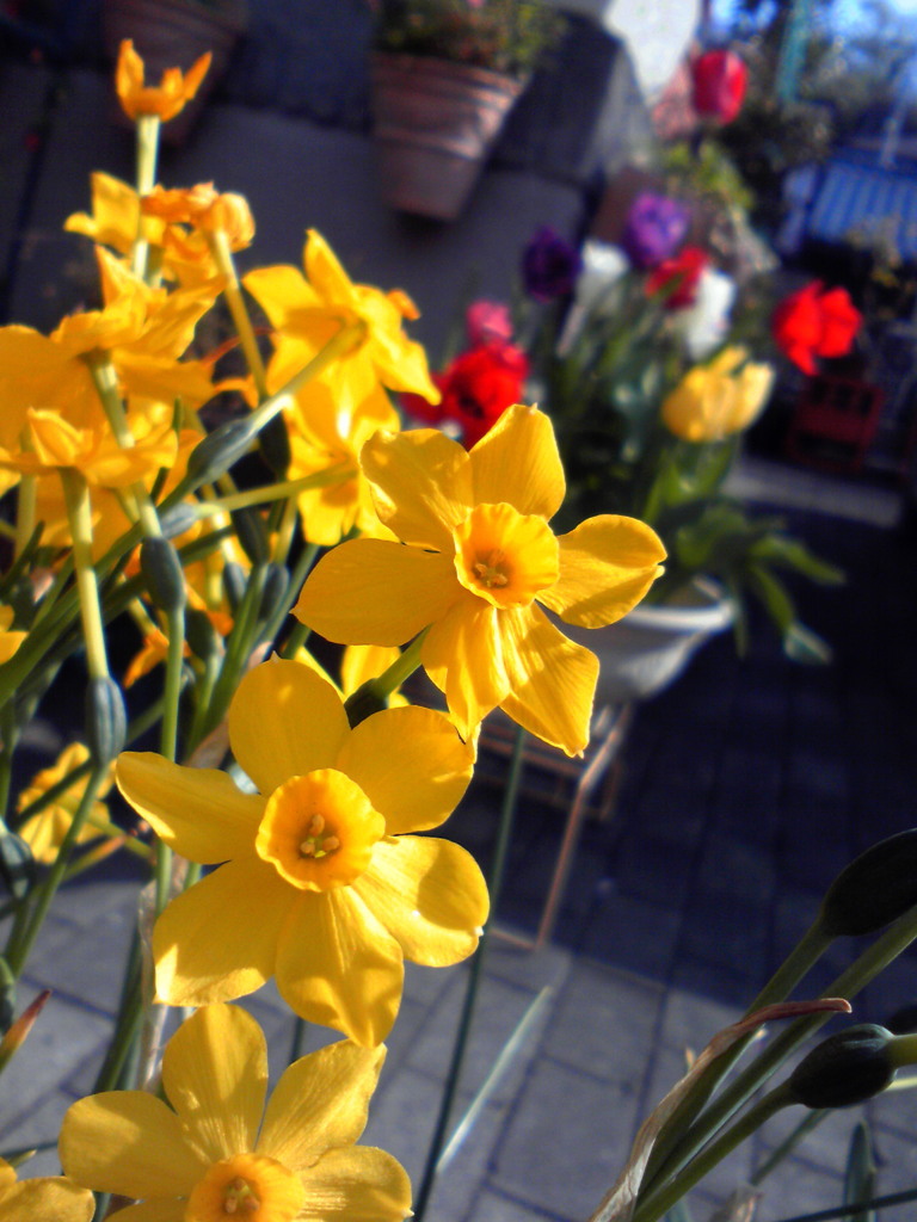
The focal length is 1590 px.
true distance the yellow petal at (x=376, y=593) to the daffodil trumpet center at (x=319, y=829):
0.034 m
point (x=471, y=613) distance to camera:
0.226 m
the yellow daffodil flower at (x=314, y=853) camera range:
0.216 m
dist the yellow daffodil flower at (x=314, y=853) to the narrow green stalk at (x=731, y=1055):
0.064 m
3D dist point (x=346, y=833) to point (x=295, y=741):
0.016 m
the daffodil trumpet center at (x=319, y=829) depth value:
0.216 m
